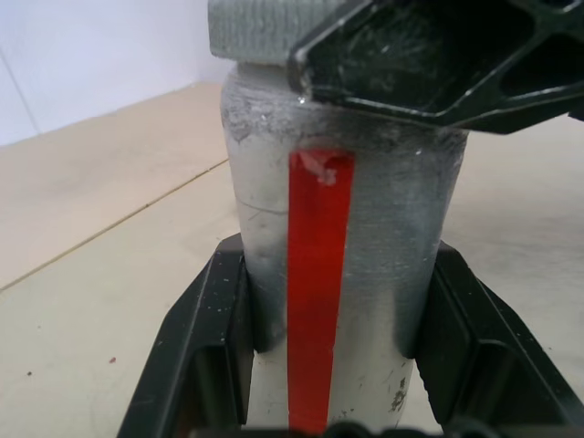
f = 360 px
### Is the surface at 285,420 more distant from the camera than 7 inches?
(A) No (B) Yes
A

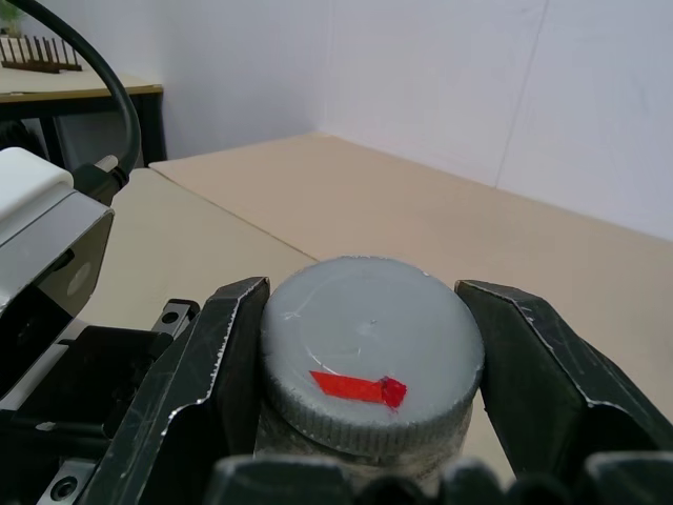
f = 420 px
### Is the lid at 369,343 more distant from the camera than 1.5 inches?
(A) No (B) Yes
B

